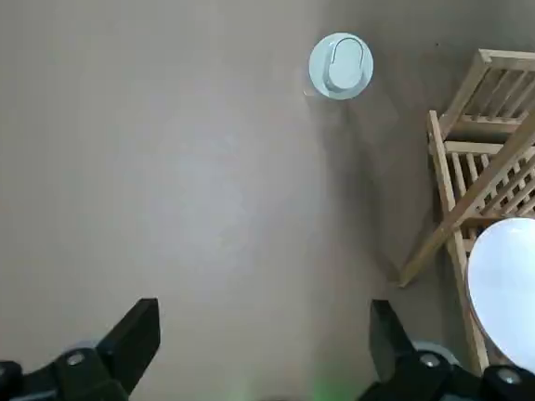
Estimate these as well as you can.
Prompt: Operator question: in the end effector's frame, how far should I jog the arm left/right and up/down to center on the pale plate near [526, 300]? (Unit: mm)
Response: The gripper should go 293 mm right and 117 mm down.

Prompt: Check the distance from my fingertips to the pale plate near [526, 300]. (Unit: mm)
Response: 413 mm, roughly.

